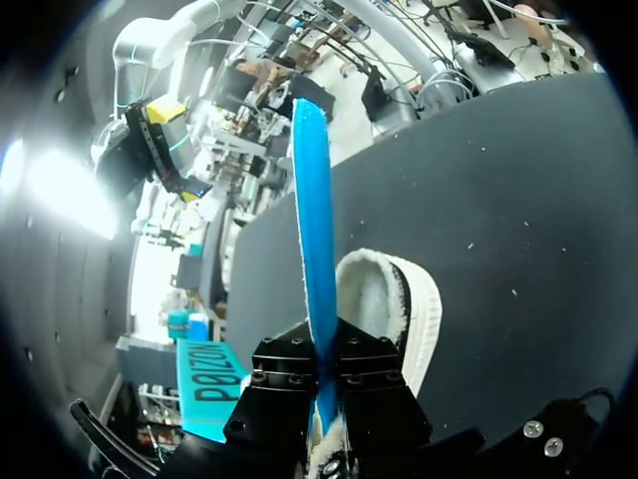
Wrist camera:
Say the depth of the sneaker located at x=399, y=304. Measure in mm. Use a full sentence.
The distance between the camera and the sneaker located at x=399, y=304 comes out to 102 millimetres.
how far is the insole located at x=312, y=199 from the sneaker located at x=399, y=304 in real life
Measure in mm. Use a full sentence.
Between the sneaker located at x=399, y=304 and the insole located at x=312, y=199, the distance is 69 millimetres.
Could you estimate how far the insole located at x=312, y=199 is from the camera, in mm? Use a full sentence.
The z-distance from the camera to the insole located at x=312, y=199 is 75 millimetres.
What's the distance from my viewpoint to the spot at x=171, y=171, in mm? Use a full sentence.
Along the camera's viewing axis, the spot at x=171, y=171 is 202 millimetres out.
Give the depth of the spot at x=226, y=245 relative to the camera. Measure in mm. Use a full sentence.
The range from the camera to the spot at x=226, y=245 is 1147 millimetres.
